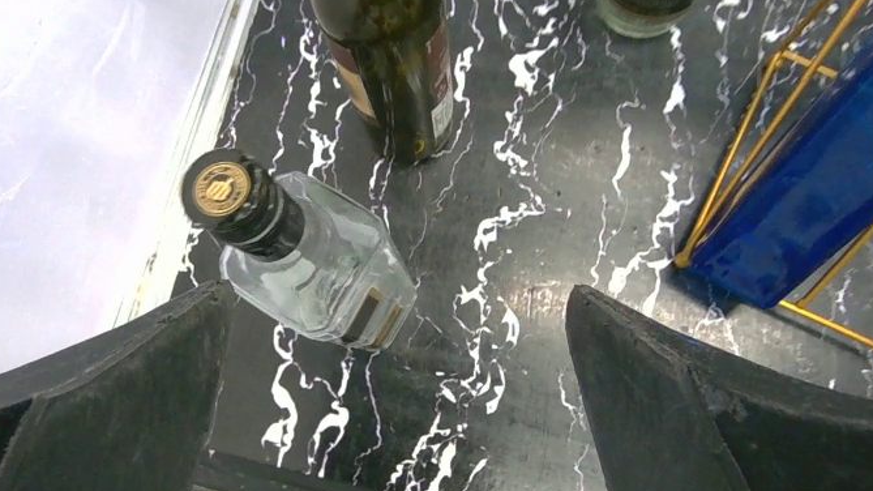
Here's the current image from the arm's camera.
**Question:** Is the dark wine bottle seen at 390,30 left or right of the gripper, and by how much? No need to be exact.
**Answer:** 6 millimetres to the left.

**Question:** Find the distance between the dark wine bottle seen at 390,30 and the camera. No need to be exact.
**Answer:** 303 millimetres.

